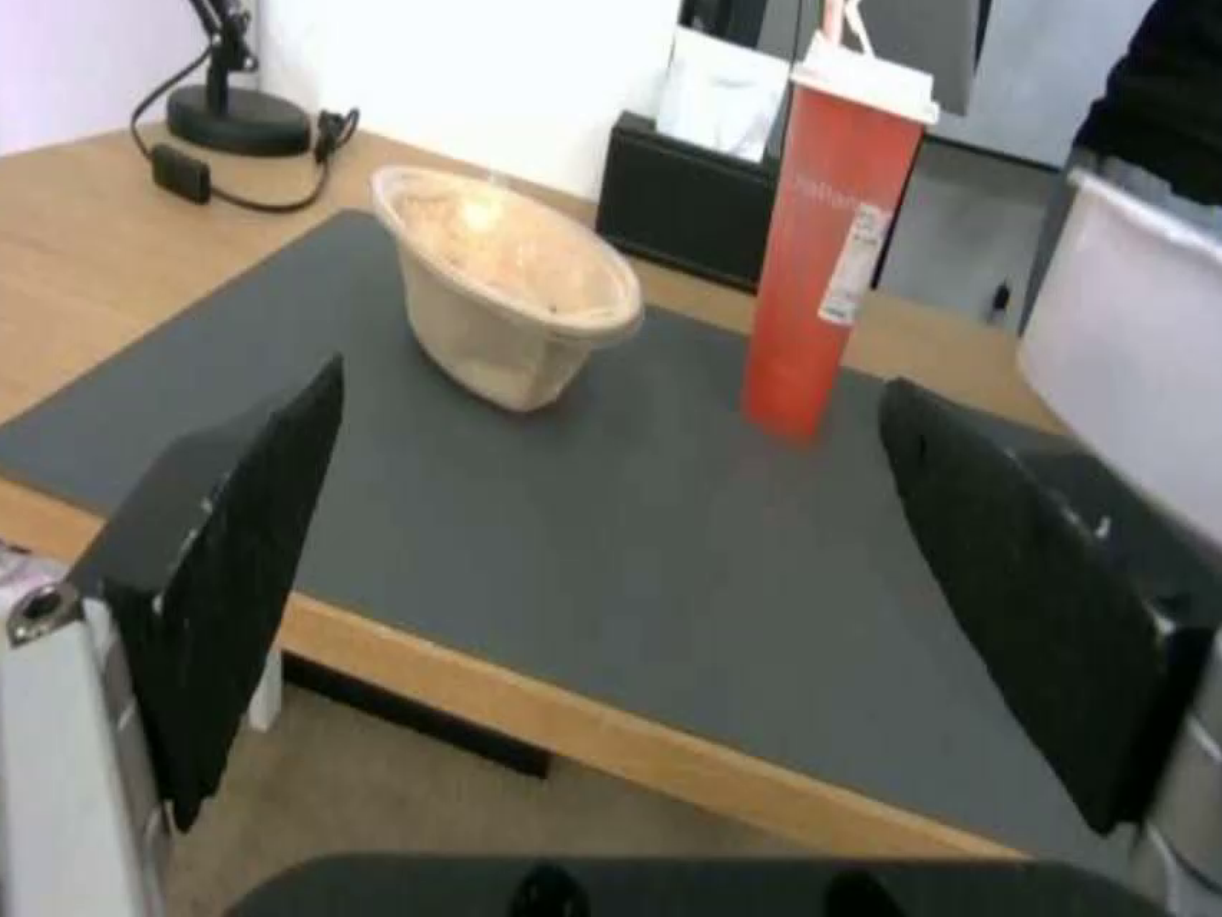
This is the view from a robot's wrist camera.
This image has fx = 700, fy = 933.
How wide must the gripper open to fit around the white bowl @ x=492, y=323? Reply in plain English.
That'd be about 153 mm.
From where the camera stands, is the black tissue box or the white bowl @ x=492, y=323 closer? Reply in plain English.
Closer: the white bowl
